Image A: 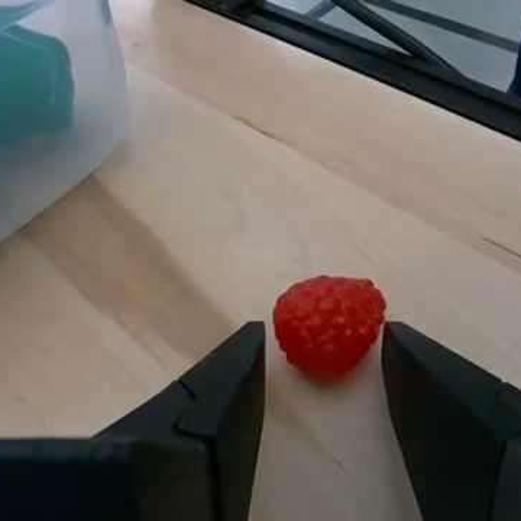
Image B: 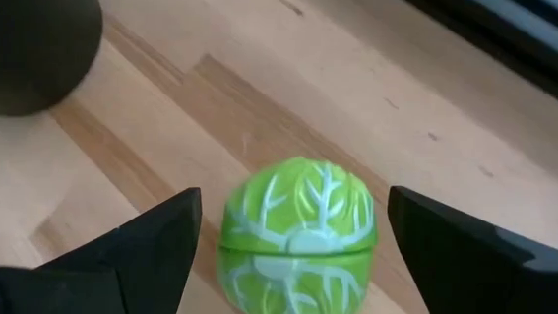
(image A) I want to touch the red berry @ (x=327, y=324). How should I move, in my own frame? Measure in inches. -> 0.1 left, then 0.3 up, then 0.1 back
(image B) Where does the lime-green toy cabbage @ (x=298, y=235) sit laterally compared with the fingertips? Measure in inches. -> 0.1 left
